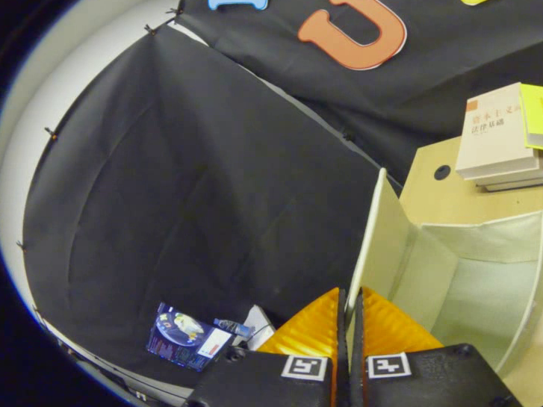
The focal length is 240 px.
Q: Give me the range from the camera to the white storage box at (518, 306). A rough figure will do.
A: 18 cm.
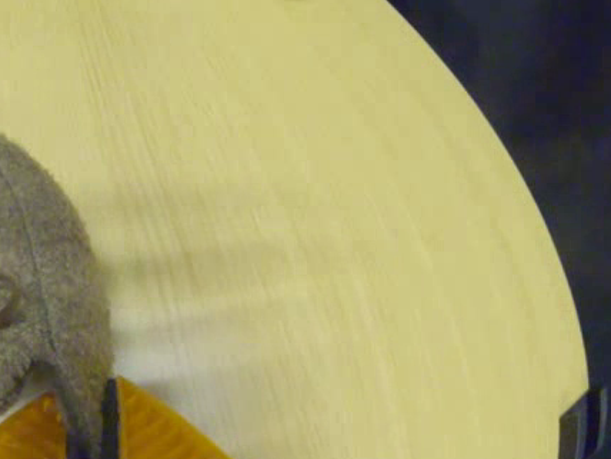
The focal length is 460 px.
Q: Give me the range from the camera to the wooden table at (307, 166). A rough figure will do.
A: 29 cm.
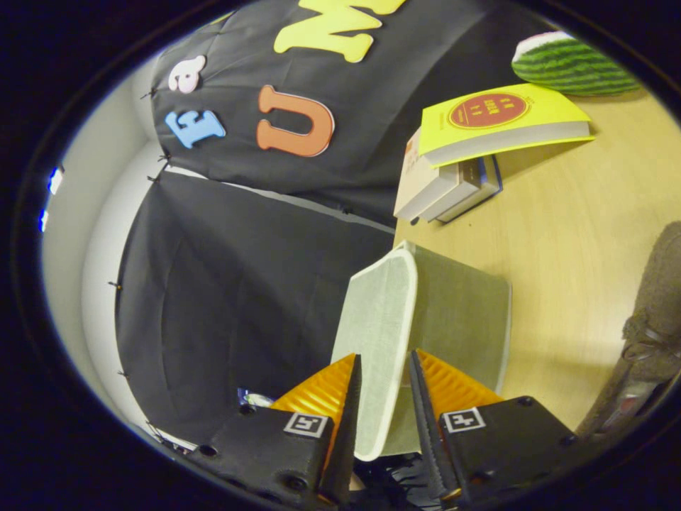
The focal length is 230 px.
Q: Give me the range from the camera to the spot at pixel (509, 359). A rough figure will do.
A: 19 cm.
